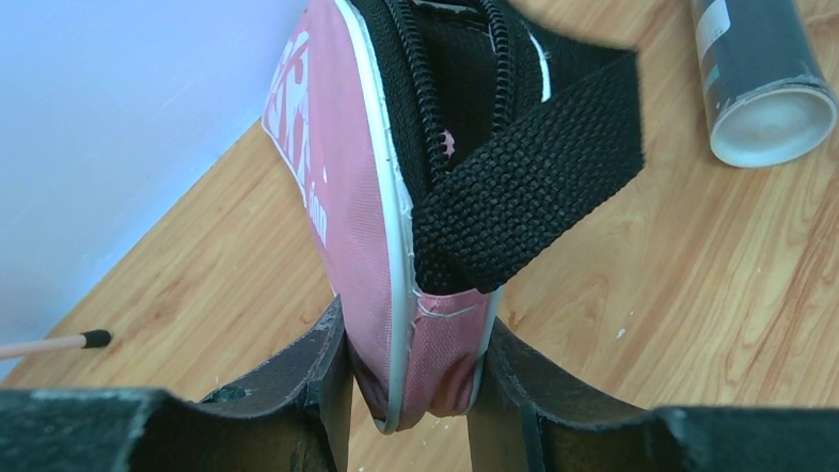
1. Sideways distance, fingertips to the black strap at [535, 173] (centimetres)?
1.9cm right
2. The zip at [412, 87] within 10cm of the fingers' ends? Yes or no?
yes
